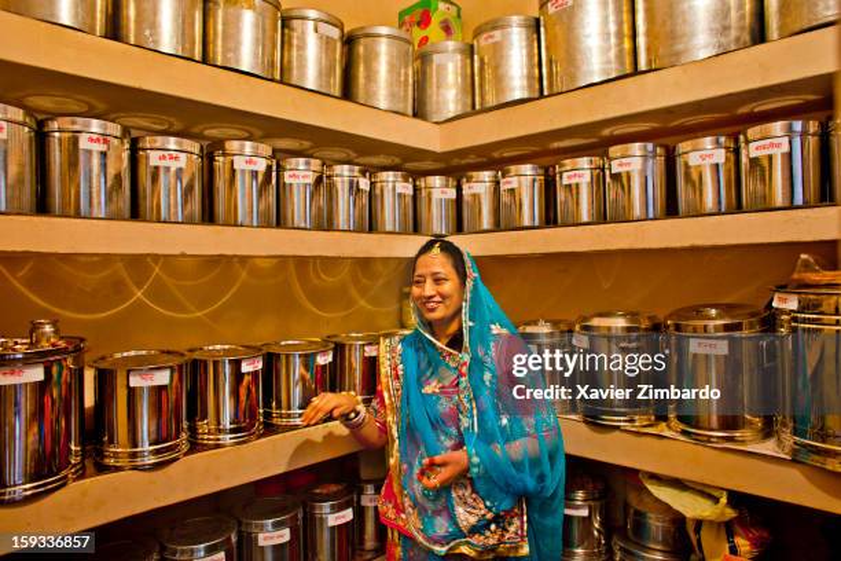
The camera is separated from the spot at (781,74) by 1.51 metres.
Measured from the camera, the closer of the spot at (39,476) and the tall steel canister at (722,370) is the spot at (39,476).
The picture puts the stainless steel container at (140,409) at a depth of 1.43 metres.
